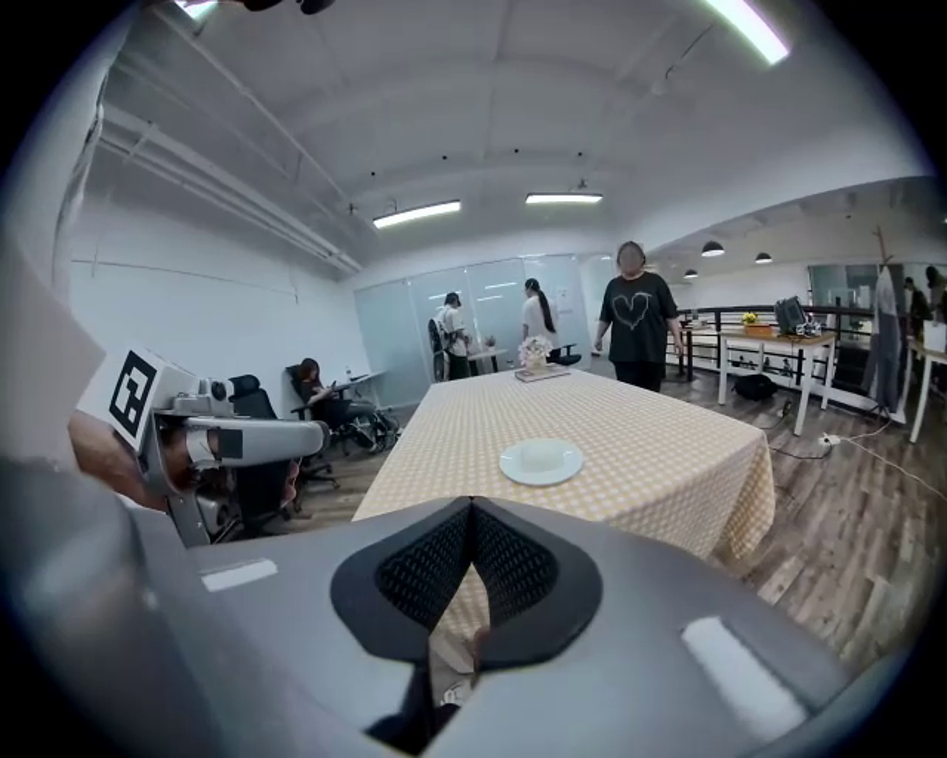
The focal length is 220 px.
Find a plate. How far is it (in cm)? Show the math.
Location: (540, 461)
Edge pixels: (499, 462), (583, 462)
Apparent size = 583 − 499 = 84 px
Actual size ≈ 15.5 cm
Distance = focal length × actual size ÷ apparent size = 220 × 15.5 ÷ 84 = 40.6 cm
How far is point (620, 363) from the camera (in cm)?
157.0
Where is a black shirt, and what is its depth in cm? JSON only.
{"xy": [635, 333], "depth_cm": 141.6}
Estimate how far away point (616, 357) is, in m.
1.583
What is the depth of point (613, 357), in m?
1.621
